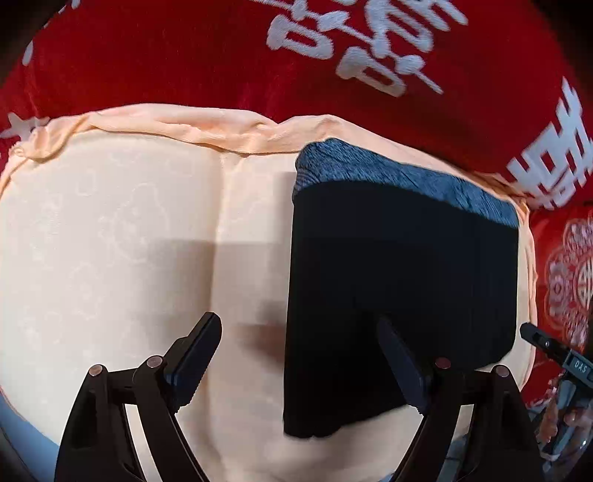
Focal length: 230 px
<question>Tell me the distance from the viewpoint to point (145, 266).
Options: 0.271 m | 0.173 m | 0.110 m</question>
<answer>0.173 m</answer>
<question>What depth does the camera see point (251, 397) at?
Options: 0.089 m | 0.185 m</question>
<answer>0.185 m</answer>
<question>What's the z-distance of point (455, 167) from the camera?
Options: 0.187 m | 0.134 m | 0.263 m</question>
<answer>0.263 m</answer>
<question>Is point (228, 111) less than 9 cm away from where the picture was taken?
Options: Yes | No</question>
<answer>No</answer>
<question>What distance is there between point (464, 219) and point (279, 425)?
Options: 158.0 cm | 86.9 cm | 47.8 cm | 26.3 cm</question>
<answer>26.3 cm</answer>
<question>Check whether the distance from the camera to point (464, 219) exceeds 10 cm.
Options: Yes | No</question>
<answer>Yes</answer>
